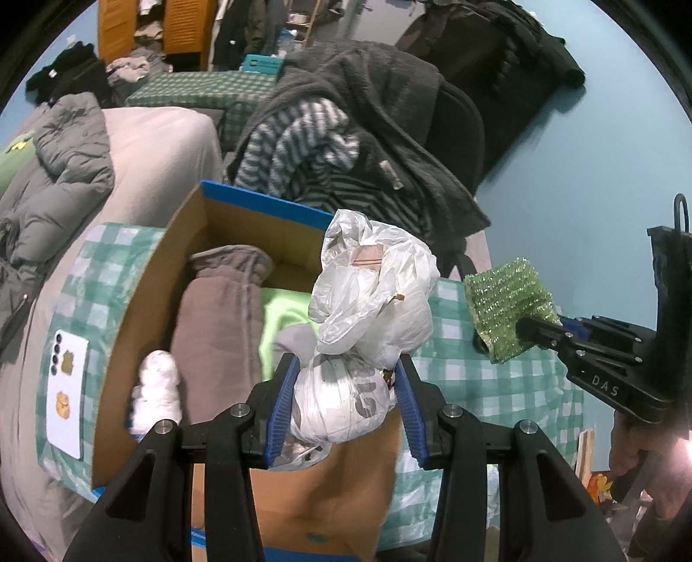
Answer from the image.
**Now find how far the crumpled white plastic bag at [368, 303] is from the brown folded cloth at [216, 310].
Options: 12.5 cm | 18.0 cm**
18.0 cm

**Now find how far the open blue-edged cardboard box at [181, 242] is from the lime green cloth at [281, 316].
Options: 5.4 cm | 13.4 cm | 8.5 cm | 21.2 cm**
13.4 cm

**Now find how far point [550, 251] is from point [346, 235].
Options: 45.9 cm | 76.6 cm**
76.6 cm

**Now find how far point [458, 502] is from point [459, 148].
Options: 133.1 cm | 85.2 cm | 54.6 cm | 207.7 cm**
54.6 cm

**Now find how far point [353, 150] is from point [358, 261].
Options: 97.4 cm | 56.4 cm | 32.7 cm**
32.7 cm

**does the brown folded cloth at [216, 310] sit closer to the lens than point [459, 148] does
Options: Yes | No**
Yes

